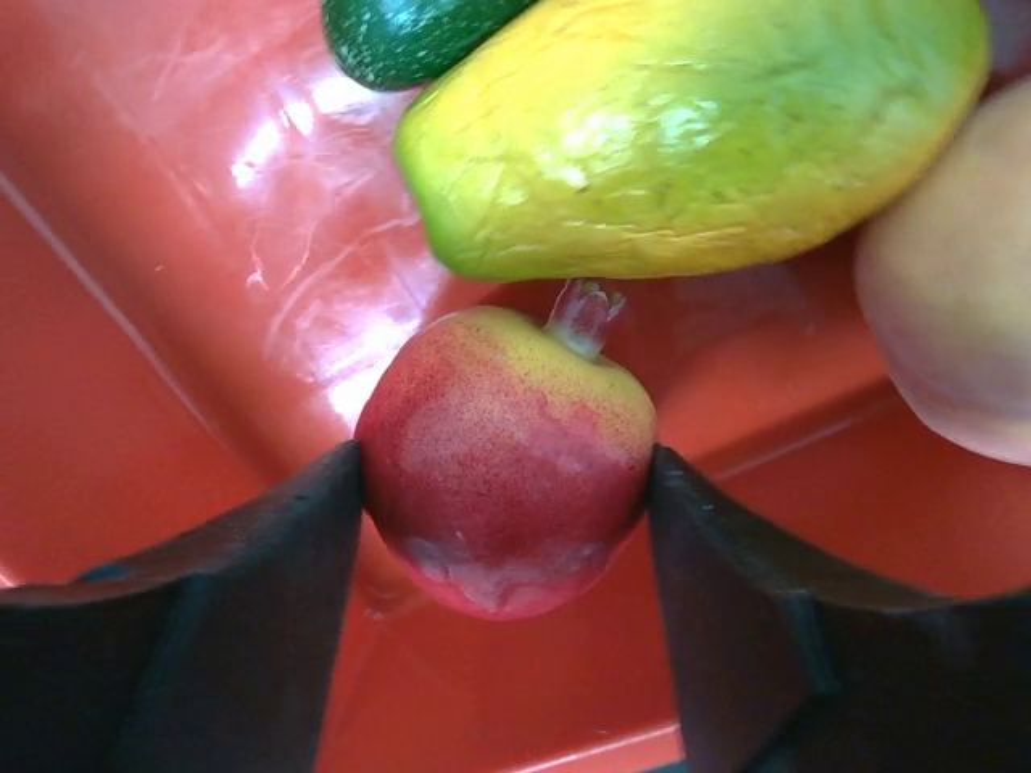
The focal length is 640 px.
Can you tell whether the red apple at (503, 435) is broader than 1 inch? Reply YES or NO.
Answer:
YES
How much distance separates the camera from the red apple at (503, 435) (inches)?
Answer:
Around 4.8 inches.
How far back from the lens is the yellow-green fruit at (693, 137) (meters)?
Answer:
Roughly 0.100 meters from the viewpoint.
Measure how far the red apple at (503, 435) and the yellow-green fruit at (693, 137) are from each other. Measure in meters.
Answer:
Estimated: 0.062 meters.
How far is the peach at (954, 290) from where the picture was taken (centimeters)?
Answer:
Approximately 11.2 centimeters.
